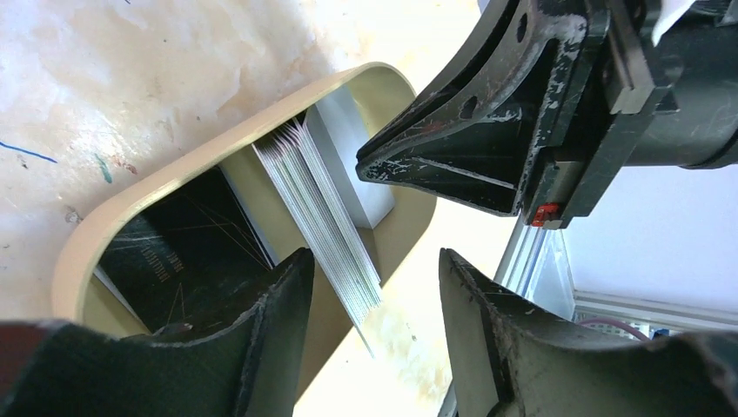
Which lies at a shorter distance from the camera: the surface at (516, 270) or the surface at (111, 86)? The surface at (111, 86).
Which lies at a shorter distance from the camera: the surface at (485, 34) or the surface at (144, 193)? The surface at (144, 193).
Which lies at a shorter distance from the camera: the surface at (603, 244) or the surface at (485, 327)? The surface at (485, 327).
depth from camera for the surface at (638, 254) 576mm.
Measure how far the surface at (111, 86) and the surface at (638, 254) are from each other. 679mm.
